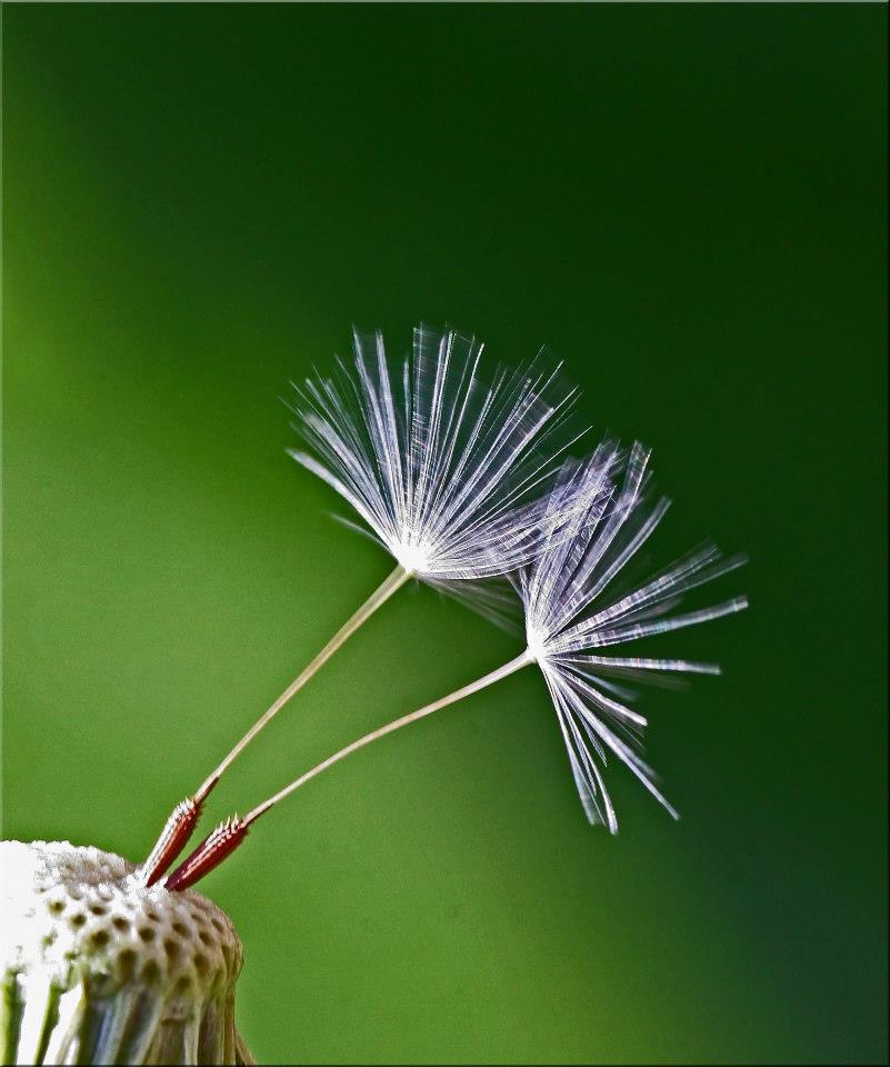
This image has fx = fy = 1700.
the dandelion seed at (x=571, y=632) width estimate (centimetres)	1
the dandelion seed at (x=571, y=632) long side (centimetres)	2
measured depth of the reddish brown seed body at (x=171, y=839) (centimetres)	4
